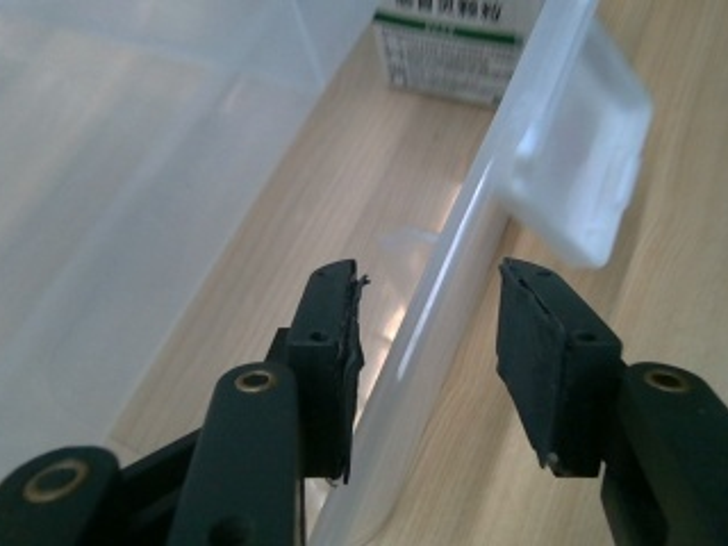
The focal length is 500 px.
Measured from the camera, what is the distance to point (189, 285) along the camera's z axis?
0.798ft

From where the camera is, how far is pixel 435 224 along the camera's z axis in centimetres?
22.9

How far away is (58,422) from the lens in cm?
23.0

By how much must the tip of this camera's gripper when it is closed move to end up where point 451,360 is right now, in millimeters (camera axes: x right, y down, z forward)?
(23, 28, 89)

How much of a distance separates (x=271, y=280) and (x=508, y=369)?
15.7 centimetres

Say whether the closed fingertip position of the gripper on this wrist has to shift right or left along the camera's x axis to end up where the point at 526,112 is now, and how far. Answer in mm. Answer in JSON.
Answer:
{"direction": "right", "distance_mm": 29}

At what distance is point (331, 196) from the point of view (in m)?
0.247

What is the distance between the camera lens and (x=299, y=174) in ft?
0.840

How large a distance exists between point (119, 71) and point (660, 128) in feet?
1.015

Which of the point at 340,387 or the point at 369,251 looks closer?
the point at 340,387

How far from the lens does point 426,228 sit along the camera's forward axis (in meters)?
0.229

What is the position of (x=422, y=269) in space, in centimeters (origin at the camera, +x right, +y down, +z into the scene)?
(2.6, -0.2, 22.1)

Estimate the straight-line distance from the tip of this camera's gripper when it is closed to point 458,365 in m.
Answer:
0.098

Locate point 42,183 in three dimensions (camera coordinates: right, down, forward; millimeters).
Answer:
(-187, -52, 290)

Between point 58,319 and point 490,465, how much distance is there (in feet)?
0.717

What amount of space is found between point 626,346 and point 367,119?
0.544 ft

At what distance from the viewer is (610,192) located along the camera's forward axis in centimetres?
15.8

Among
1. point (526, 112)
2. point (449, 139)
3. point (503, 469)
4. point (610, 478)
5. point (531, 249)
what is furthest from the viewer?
point (449, 139)

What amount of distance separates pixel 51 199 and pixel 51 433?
13.3cm

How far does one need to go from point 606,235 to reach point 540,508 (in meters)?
0.099

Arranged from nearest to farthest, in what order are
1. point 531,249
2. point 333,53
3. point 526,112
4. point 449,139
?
point 526,112, point 531,249, point 449,139, point 333,53

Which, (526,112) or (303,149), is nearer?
(526,112)

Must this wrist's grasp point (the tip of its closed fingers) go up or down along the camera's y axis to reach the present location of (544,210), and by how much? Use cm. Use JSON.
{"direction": "up", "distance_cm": 2.5}

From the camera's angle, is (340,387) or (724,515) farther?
(340,387)

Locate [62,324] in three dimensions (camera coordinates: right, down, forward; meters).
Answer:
(-0.151, 0.026, 0.250)

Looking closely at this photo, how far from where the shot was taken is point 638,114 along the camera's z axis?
16.5 centimetres

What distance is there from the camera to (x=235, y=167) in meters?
0.266
